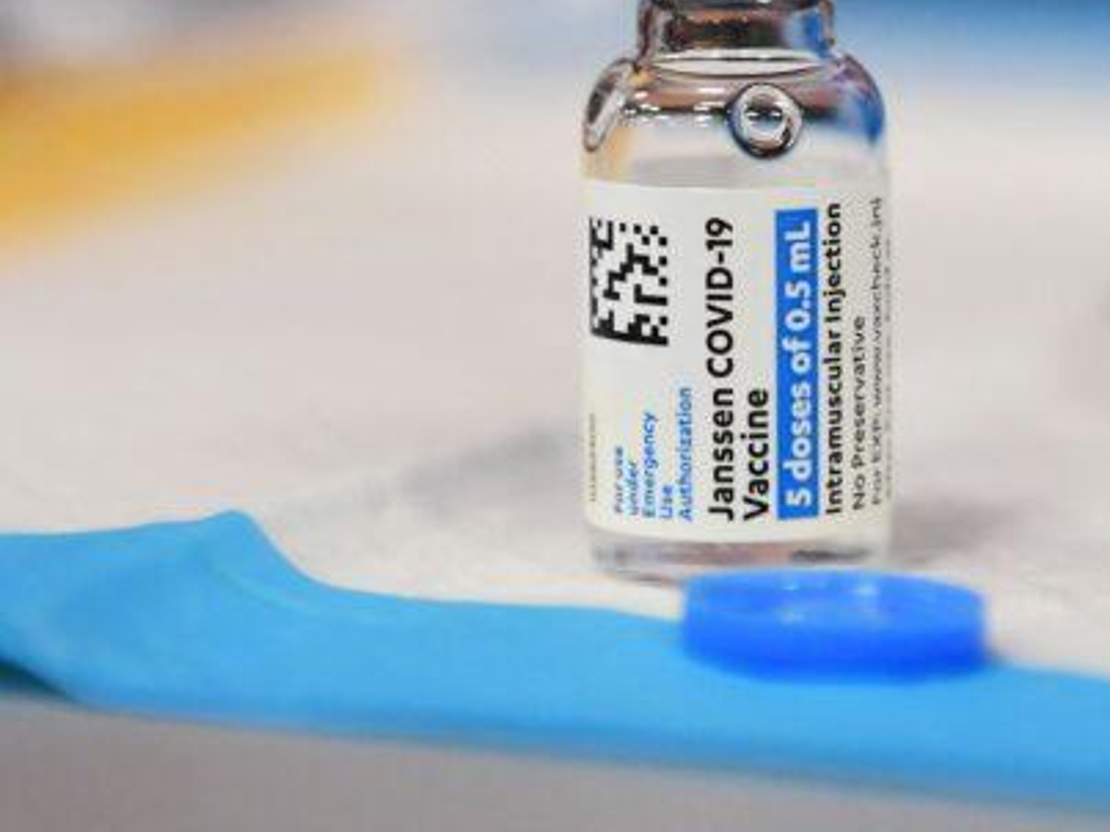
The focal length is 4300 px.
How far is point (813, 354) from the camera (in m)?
0.224
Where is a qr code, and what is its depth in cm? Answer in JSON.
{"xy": [629, 282], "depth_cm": 22.4}
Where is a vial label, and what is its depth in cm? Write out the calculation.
Pixel: (736, 359)
Endpoints: (731, 541), (745, 188)
Apparent span = √((745 − 731)² + (541 − 188)²) = 353 px
Real span ≈ 1.8 cm
Depth = focal length × real span ÷ apparent span = 4300 × 1.8 ÷ 353 = 21.9 cm
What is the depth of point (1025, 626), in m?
0.219
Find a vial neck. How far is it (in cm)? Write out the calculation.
Pixel: (736, 23)
Endpoints: (637, 23), (830, 23)
Apparent span = 830 − 637 = 193 px
Real span ≈ 1.0 cm
Depth = focal length × real span ÷ apparent span = 4300 × 1.0 ÷ 193 = 22.3 cm
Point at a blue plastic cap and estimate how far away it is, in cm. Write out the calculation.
Pixel: (833, 624)
Endpoints: (684, 615), (984, 629)
Apparent span = √((984 − 684)² + (629 − 615)²) = 300 px
Real span ≈ 1.5 cm
Depth = focal length × real span ÷ apparent span = 4300 × 1.5 ÷ 300 = 21.5 cm
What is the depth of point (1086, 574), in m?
0.231
